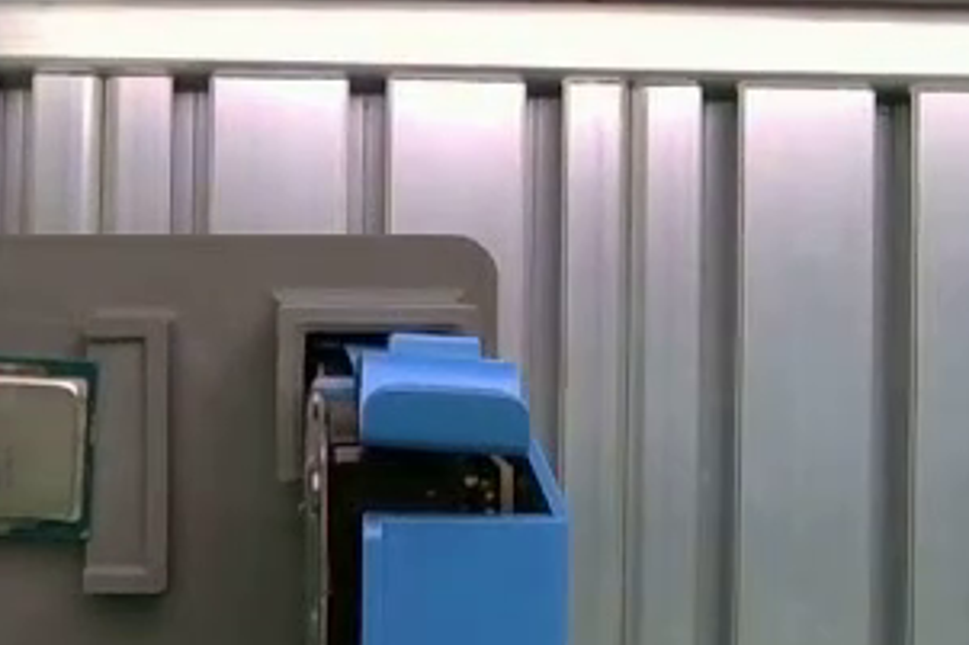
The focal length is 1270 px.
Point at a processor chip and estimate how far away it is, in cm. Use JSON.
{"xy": [8, 444], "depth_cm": 26.1}
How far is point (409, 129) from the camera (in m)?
0.283
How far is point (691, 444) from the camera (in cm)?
28.3
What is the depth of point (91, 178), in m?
0.282
